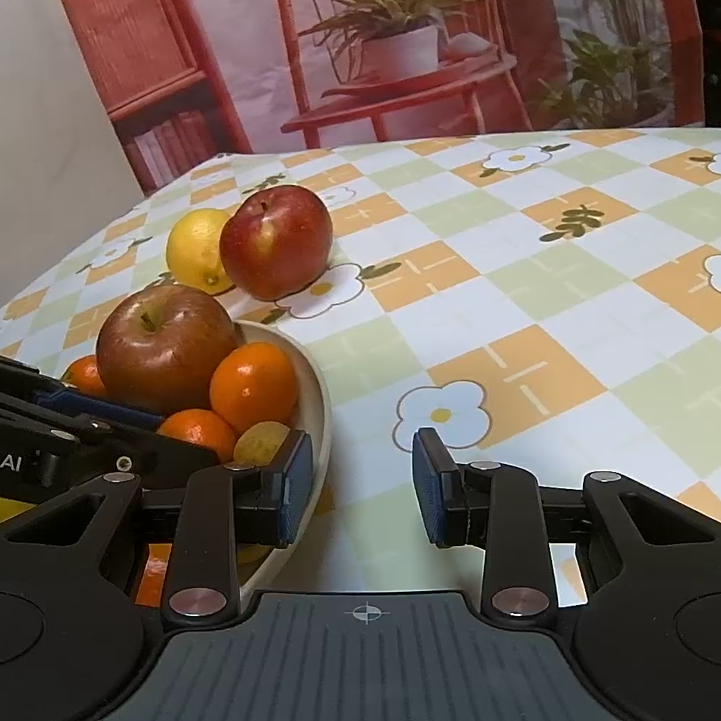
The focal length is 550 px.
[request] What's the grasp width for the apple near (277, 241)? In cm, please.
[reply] approx. 6.9 cm
